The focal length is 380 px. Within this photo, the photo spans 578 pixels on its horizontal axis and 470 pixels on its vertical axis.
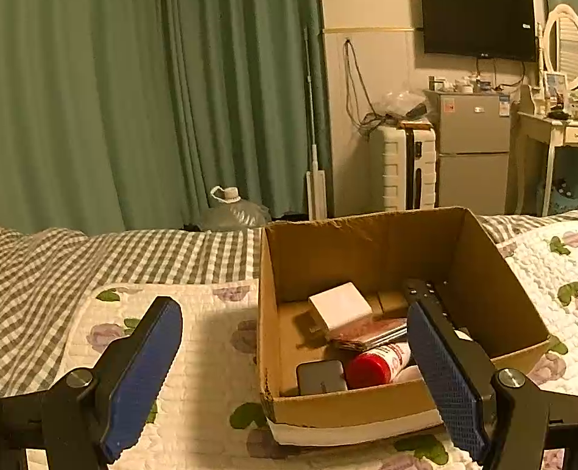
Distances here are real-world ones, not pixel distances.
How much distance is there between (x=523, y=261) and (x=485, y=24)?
189.3 cm

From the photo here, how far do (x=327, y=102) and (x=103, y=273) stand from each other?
5.985 feet

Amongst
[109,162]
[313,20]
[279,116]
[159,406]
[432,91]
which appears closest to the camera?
[159,406]

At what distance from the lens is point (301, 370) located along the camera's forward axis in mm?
310

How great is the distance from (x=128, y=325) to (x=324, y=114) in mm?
1901

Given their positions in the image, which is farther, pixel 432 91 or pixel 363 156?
pixel 363 156

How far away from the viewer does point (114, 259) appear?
51.6cm

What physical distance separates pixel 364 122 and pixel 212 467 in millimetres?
2027

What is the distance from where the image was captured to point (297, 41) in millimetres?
1959

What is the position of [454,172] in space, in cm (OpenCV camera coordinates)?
(81.9, -29.6, 170.6)

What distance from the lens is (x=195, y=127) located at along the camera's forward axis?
2.180m

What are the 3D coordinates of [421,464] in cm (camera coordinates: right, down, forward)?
(10.8, 19.2, 25.5)

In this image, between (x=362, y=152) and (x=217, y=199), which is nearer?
(x=217, y=199)

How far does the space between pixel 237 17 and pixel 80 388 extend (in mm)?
2256

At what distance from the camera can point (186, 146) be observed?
219.1 cm

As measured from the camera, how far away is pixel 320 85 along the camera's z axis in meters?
2.013

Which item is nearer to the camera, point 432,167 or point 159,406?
point 159,406

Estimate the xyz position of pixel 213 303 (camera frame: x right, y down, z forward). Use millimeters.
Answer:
(-88, 80, 427)

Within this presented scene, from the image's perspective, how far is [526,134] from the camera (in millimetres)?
1751

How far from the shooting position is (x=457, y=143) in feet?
5.408

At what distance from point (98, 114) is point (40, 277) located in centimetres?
107.7

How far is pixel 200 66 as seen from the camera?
6.688 ft

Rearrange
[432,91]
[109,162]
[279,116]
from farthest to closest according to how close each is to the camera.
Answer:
[279,116]
[432,91]
[109,162]
